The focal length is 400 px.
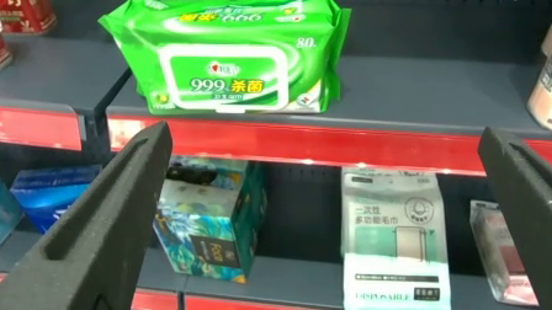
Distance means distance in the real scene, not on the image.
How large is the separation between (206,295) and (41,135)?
14.41 inches

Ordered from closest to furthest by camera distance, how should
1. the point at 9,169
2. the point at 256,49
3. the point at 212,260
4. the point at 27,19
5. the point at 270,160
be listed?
the point at 256,49 < the point at 270,160 < the point at 27,19 < the point at 212,260 < the point at 9,169

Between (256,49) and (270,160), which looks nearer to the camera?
(256,49)

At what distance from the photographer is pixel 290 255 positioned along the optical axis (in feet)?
2.413

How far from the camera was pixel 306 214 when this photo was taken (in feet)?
2.647

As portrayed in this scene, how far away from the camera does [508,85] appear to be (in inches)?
17.35

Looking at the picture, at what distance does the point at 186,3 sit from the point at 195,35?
2.45 inches

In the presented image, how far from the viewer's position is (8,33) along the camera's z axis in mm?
545

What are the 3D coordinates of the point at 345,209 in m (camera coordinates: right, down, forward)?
(0.122, 0.096, 0.703)

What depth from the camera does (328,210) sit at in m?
0.813

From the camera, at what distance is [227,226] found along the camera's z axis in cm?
57.9

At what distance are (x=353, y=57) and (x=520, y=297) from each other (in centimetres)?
48.3

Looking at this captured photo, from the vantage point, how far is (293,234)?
30.47 inches

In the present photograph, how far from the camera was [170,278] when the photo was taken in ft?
2.271

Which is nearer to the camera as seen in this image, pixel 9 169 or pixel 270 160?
pixel 270 160

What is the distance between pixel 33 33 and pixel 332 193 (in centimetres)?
57.5

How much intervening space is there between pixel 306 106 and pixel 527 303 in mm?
539

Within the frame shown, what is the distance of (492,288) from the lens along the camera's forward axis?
0.667 meters

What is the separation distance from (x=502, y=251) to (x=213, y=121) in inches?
21.57

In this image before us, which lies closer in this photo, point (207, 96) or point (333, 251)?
point (207, 96)

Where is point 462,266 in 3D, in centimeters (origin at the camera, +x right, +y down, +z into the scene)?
(33.2, 19.9, 70.6)

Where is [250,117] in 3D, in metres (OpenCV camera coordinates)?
(-0.024, -0.036, 0.400)

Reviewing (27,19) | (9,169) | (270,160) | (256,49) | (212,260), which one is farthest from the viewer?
(9,169)
